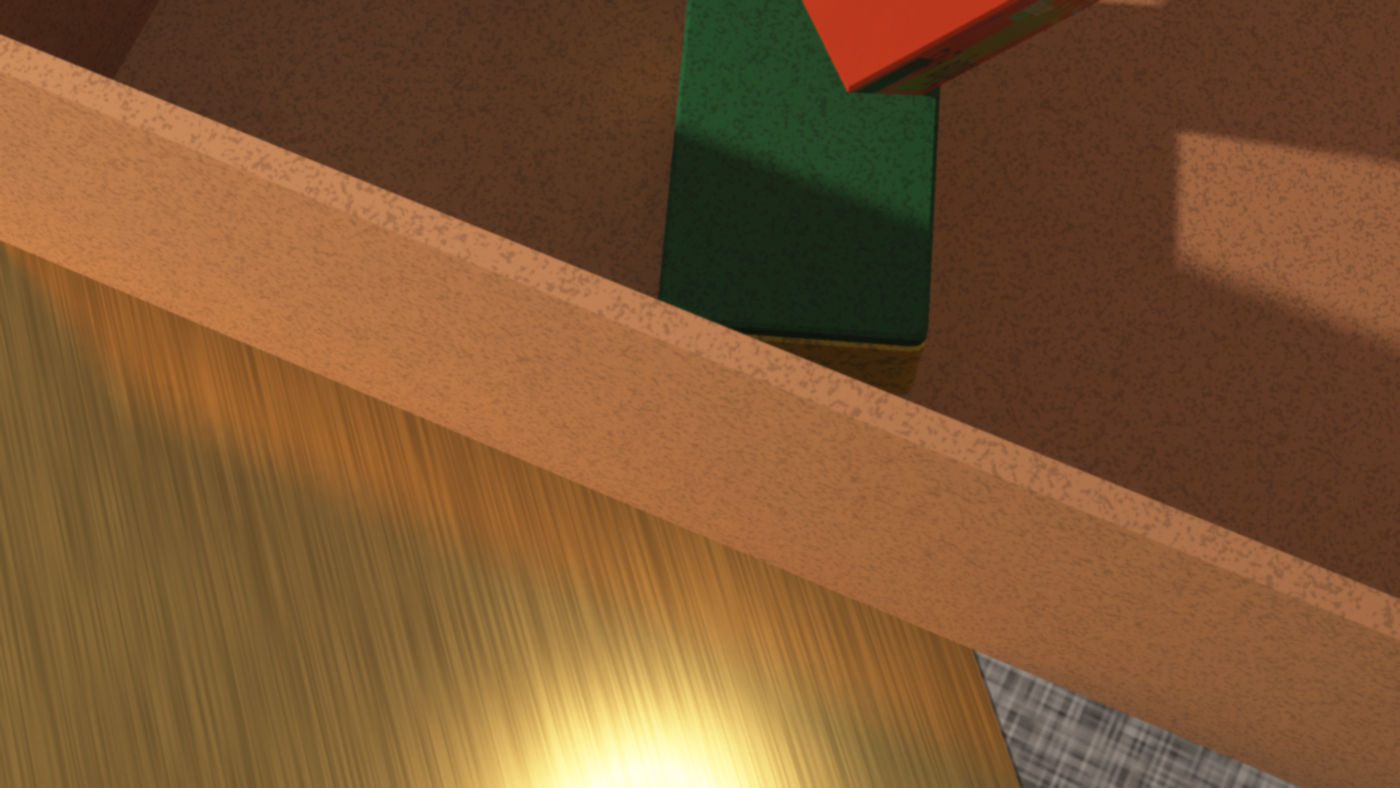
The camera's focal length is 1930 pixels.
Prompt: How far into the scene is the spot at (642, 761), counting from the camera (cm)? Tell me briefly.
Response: The camera sees the spot at (642, 761) at a depth of 41.7 cm.

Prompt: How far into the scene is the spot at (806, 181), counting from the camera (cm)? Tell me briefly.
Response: The camera sees the spot at (806, 181) at a depth of 41.5 cm.

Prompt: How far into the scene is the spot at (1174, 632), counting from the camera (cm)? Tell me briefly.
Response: The camera sees the spot at (1174, 632) at a depth of 34.9 cm.

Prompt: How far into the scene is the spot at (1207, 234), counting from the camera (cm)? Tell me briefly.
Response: The camera sees the spot at (1207, 234) at a depth of 45.1 cm.

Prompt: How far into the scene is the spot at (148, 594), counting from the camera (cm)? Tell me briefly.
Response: The camera sees the spot at (148, 594) at a depth of 43.0 cm.

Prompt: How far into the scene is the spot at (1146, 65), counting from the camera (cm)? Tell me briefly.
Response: The camera sees the spot at (1146, 65) at a depth of 46.6 cm.

